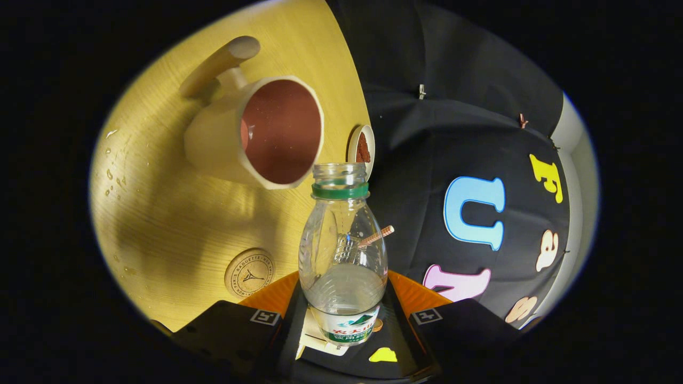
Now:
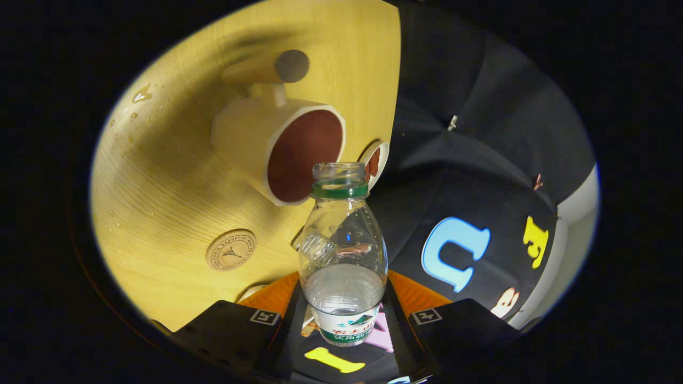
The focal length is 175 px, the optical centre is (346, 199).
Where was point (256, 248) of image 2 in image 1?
[276, 266]
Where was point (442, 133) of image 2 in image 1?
[416, 103]
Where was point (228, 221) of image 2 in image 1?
[235, 243]
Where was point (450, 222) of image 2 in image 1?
[460, 182]
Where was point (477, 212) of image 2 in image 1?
[480, 165]
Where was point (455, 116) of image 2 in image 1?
[422, 84]
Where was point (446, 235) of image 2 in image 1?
[461, 196]
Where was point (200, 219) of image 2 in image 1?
[206, 247]
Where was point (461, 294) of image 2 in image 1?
[501, 251]
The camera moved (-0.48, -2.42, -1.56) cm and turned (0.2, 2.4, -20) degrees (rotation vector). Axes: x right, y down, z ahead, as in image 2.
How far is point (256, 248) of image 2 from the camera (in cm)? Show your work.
In image 1: (276, 266)
Lens distortion: too large to triangulate
Depth by eye ≈ 29.4 cm
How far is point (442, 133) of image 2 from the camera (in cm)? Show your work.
In image 1: (416, 103)
Lens distortion: too large to triangulate
Depth by eye ≈ 81.9 cm
